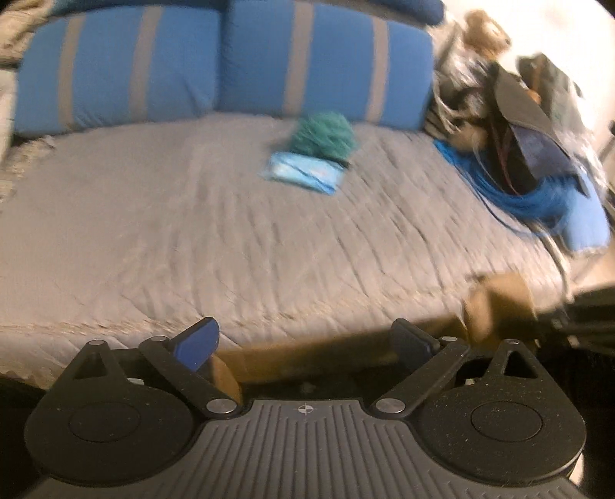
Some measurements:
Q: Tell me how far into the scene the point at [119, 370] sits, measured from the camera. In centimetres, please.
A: 6.4 cm
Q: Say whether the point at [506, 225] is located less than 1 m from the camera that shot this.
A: yep
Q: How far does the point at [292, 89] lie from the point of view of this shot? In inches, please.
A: 23.2 in
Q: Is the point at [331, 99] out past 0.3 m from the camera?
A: yep
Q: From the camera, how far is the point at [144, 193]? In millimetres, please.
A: 371 mm
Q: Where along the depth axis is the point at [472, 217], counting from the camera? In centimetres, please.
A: 46.4 cm
